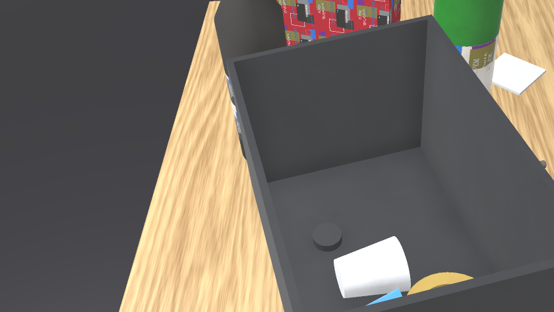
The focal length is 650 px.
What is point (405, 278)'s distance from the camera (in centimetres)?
73.1

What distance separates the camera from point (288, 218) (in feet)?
2.865

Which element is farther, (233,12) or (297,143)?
(297,143)

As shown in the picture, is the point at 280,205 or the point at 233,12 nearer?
the point at 233,12

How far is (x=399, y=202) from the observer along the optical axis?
2.856 feet

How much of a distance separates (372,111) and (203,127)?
29.3cm

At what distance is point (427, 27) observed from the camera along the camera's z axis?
2.616 ft

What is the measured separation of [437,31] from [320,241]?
0.296 metres

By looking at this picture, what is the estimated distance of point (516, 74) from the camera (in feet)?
3.377

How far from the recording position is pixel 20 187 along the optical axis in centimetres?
202.6

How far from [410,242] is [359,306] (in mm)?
115

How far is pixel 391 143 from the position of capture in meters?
0.923

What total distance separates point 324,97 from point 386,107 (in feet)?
0.304

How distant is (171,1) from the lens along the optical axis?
2730 millimetres

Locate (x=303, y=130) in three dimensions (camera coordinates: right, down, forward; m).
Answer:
(0.035, -0.034, 0.871)

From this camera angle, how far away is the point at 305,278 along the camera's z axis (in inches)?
31.55

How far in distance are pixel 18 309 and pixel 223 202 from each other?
1047 millimetres

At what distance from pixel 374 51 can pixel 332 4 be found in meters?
0.112

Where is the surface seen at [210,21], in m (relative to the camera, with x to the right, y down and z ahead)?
(-0.128, -0.260, 1.251)

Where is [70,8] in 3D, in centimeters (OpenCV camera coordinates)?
(-88.9, -63.6, 278.7)

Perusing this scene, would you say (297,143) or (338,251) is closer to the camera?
(338,251)
